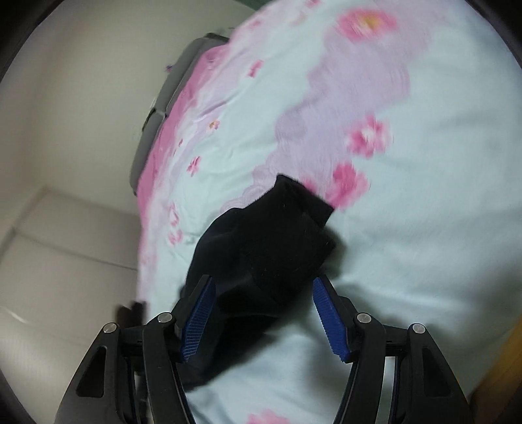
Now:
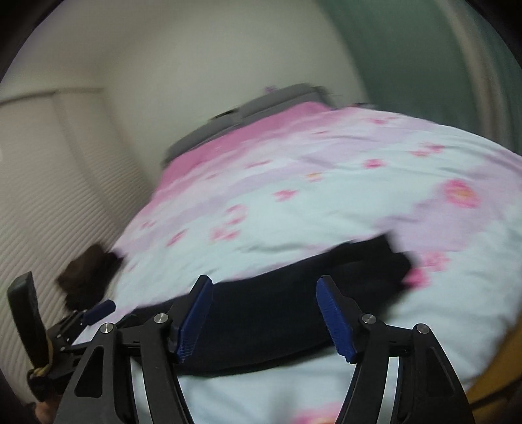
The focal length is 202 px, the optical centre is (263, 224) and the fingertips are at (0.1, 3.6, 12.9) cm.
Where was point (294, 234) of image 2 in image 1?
[210, 204]
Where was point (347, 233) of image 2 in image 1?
[250, 167]
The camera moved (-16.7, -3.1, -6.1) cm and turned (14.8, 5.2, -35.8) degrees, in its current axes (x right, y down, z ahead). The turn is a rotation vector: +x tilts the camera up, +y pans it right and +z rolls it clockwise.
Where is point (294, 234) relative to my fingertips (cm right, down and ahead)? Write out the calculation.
Match in image 1: (210, 204)
Lens distortion: small
Corrected for the turn = (210, 204) rotated by (-14.8, -5.2, 35.8) degrees = (198, 220)
Parallax in x = 198 - 294 = -96 px
Pixels from centre = 198 - 263 = -65 px
Depth = (focal length · move right - pixels from centre · move ahead) / parallax = (202 · (-16.7) - (-65) · (-6.1)) / (-96) = (-3373.4 - 396.5) / (-96) = -3769.9 / (-96) = 39.3 cm
Right of the camera = (x - centre x) · depth / focal length = (294 - 263) · 39.3 / 202 = 6.0 cm
Down from the camera = (y - centre y) · depth / focal length = (234 - 224) · 39.3 / 202 = 1.9 cm
Offset = (right, down, depth) - fingertips = (6.0, 1.9, 39.3) - (0.1, 3.6, 12.9) = (5.9, -1.7, 26.4) cm
Would the fingertips close on that exact spot? no
